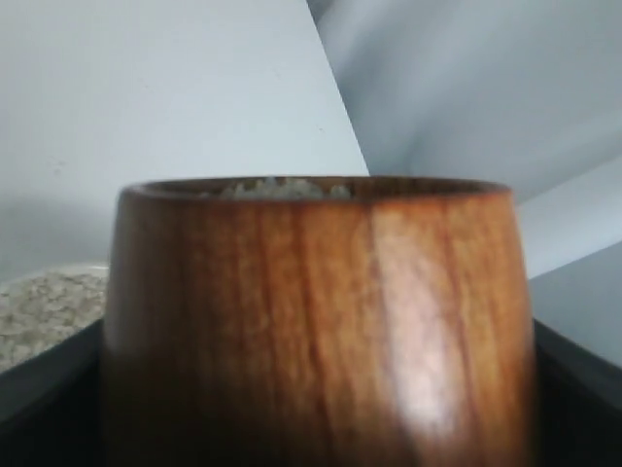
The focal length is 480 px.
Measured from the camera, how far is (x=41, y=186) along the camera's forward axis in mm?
287

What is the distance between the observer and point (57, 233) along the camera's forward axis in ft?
0.91

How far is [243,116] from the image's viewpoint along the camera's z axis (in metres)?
0.43

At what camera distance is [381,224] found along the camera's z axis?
0.07 m

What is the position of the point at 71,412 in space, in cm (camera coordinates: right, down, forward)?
(-3.9, 3.2, 7.8)

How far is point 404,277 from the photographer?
0.07 m

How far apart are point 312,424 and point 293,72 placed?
19.43 inches

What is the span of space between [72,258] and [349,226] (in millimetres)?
254

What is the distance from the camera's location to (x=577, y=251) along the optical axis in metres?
0.41

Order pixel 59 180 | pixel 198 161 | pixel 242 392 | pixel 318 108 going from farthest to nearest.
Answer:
pixel 318 108 → pixel 198 161 → pixel 59 180 → pixel 242 392

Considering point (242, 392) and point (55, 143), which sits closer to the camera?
point (242, 392)

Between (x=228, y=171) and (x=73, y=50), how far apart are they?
142 mm

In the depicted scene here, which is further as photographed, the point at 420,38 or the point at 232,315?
the point at 420,38

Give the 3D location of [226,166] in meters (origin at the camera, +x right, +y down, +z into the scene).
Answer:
(-0.067, -0.038, 0.386)

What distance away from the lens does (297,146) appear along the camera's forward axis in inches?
17.93

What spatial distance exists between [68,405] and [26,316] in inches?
6.38

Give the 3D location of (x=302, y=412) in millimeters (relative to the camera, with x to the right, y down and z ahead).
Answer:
(-1, 26, 64)

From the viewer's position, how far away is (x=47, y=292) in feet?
0.72

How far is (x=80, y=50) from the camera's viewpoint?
1.182 feet

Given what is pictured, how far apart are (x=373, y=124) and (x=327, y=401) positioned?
0.58 metres

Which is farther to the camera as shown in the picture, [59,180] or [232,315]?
[59,180]

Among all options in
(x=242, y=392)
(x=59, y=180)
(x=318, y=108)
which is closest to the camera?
(x=242, y=392)

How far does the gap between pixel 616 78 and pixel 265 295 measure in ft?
1.44
